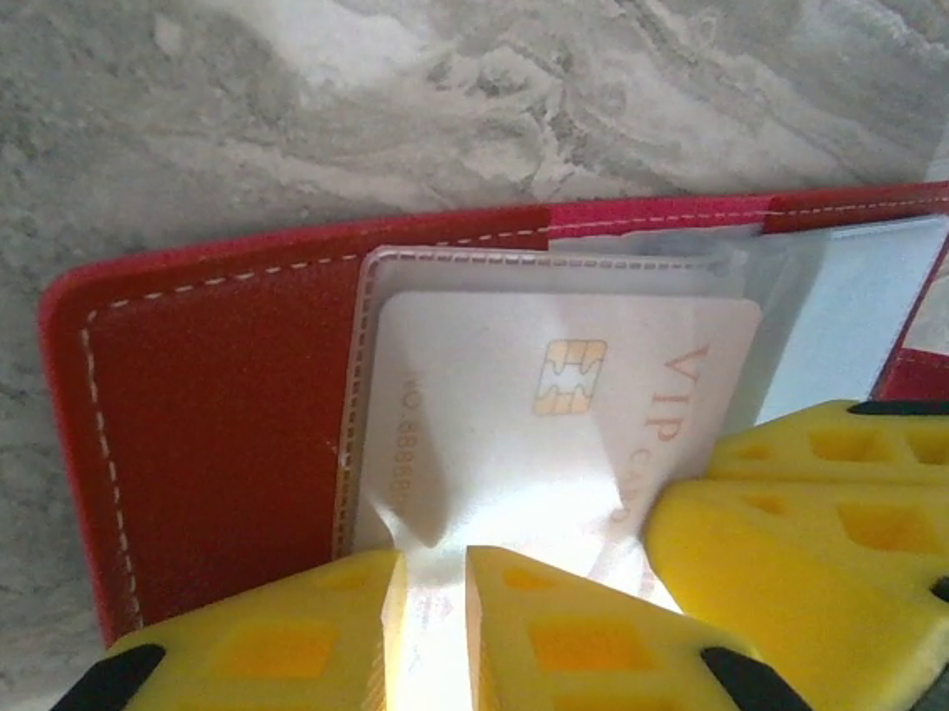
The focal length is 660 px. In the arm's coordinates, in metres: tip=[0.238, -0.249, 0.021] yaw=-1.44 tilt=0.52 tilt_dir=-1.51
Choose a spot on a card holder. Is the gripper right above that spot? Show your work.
Card holder: at (196, 360)
Going straight down, the gripper lands at: (424, 574)
Gap right in the image ≈ -0.024 m
Gap up in the image ≈ 0.040 m
Image right, in the arm's axes = (cos(yaw), sin(yaw)) = (cos(-1.44), sin(-1.44)) = (0.130, -0.991)
Image up, in the arm's axes = (-sin(yaw), cos(yaw)) = (0.991, 0.130)
Move = gap right · image right + gap up · image up = -0.024 · (0.130, -0.991) + 0.040 · (0.991, 0.130) = (0.037, 0.029) m
Goal = tip + move = (0.238, -0.249) + (0.037, 0.029) = (0.275, -0.220) m
Length of the move = √(0.037² + 0.029²) = 0.047 m
Lined up (within 0.02 m)? 0.047 ≥ 0.02, so no
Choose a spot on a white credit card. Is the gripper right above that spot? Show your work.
White credit card: at (534, 417)
Going straight down, the gripper lands at: (424, 574)
Gap right in the image ≈ 0.016 m
Gap up in the image ≈ 0.023 m
Image right, in the arm's axes = (cos(yaw), sin(yaw)) = (cos(-1.44), sin(-1.44)) = (0.130, -0.991)
Image up, in the arm's axes = (-sin(yaw), cos(yaw)) = (0.991, 0.130)
Move = gap right · image right + gap up · image up = 0.016 · (0.130, -0.991) + 0.023 · (0.991, 0.130) = (0.025, -0.013) m
Goal = tip + move = (0.238, -0.249) + (0.025, -0.013) = (0.263, -0.262) m
Length of the move = √(0.025² + (-0.013)²) = 0.028 m
Lined up (within 0.02 m)? 0.028 ≥ 0.02, so no
